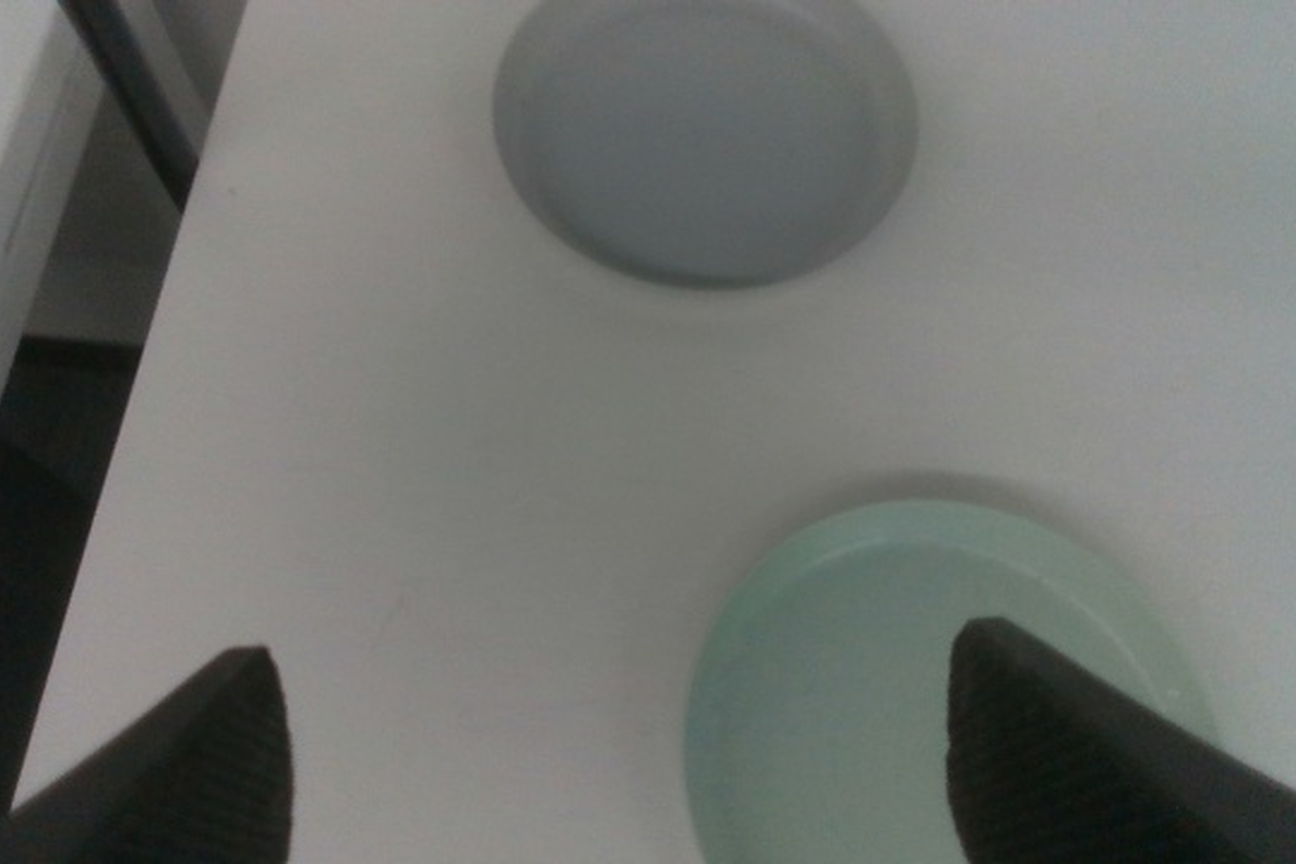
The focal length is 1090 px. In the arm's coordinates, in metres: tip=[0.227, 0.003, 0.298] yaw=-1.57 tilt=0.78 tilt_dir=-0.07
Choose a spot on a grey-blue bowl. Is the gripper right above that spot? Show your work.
Grey-blue bowl: pixel (706, 126)
Going straight down, the gripper lands at: (562, 849)
Offset right in the picture ≈ 0.071 m
Offset up in the picture ≈ 0.312 m
Picture right, in the arm's axes = (cos(yaw), sin(yaw)) = (cos(-1.57), sin(-1.57)) = (0.001, -1.000)
Picture up, in the arm's axes = (-sin(yaw), cos(yaw)) = (1.000, 0.001)
Move = offset right × picture right + offset up × picture up = 0.071 × (0.001, -1.000) + 0.312 × (1.000, 0.001) = (0.312, -0.071) m
Goal = tip + move = (0.227, 0.003) + (0.312, -0.071) = (0.539, -0.068) m
Length of the move = √(0.312² + (-0.071)²) = 0.320 m
Lined up (within 0.02 m)? 0.320 ≥ 0.02, so no
